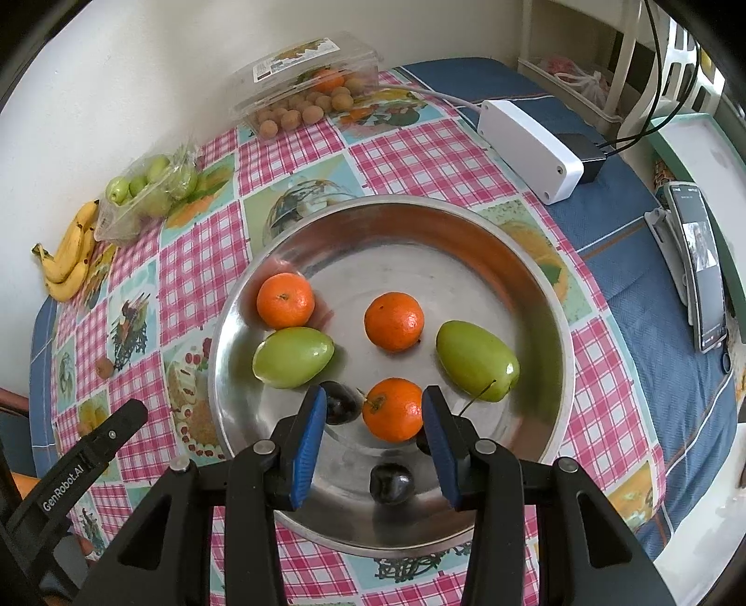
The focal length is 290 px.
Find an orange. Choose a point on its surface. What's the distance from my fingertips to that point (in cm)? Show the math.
Where the fingertips would meet: at (373, 398), depth: about 12.9 cm
Orange: at (394, 410), depth: about 14.3 cm
Forward = object depth - fingertip depth = 14.3 - 12.9 = 1.4 cm
Right of the fingertips: about 1.1 cm
Down from the fingertips: about 1.1 cm
Distance = sqrt(forward^2 + right^2 + down^2) = sqrt(1.4^2 + 1.1^2 + 1.1^2) = 2.1 cm
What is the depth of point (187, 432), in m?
0.195
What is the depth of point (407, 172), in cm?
23.2
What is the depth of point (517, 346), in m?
0.167
